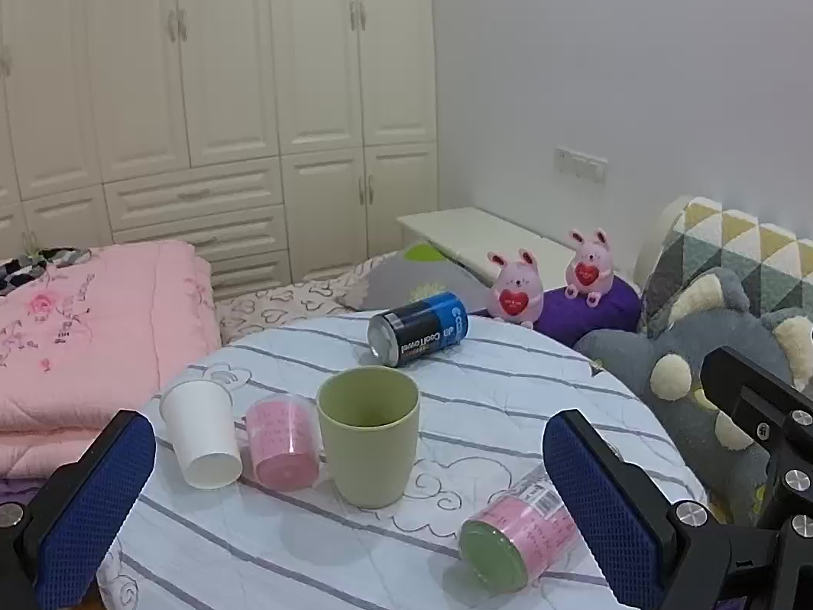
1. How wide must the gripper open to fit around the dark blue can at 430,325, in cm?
6.2
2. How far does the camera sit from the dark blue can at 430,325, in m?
0.539
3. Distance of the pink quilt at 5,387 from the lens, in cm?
73.0
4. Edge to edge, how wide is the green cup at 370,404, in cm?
6.9
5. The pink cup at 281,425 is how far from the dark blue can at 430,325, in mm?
232
